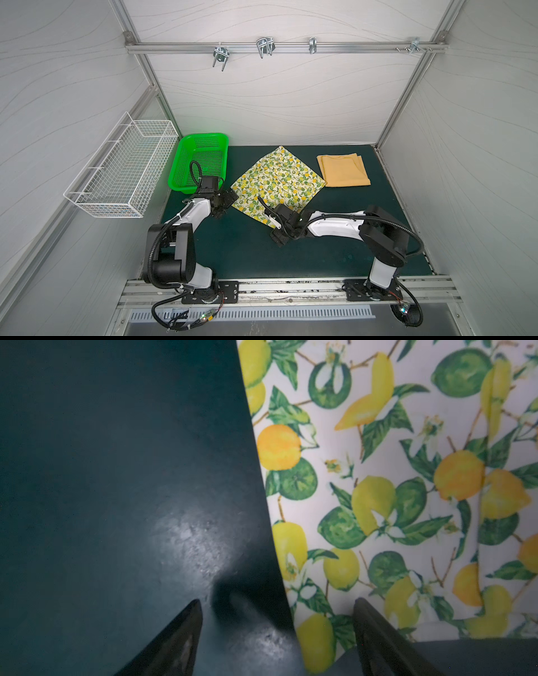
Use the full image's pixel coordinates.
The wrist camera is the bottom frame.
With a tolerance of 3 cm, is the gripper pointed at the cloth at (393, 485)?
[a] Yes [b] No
[b]
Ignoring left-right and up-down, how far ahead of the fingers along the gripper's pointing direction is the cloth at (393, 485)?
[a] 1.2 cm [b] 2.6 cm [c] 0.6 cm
[b]
